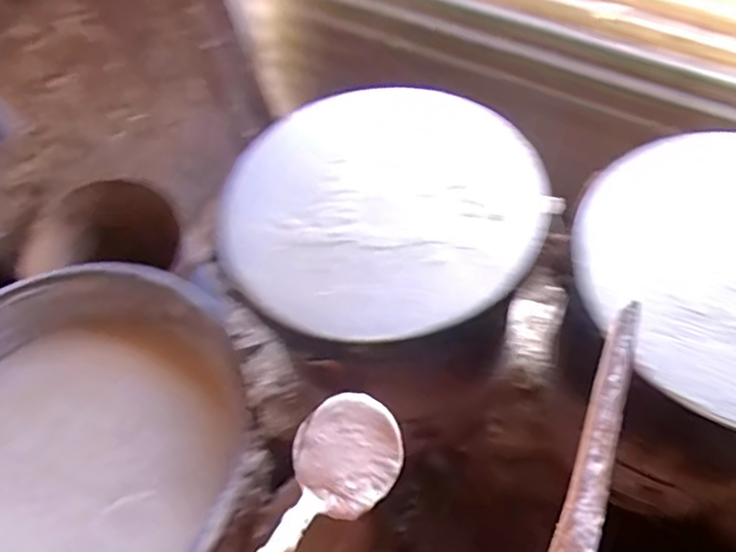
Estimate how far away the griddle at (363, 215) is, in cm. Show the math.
Endpoints: (220, 213), (549, 213)
Actual size ~ 39.6 cm
Size in the image = 549 - 220 = 329 px
Focal length ~ 600 px
Depth = focal length * actual size / size in the image = 600 * 39.6 / 329 = 72.2 cm
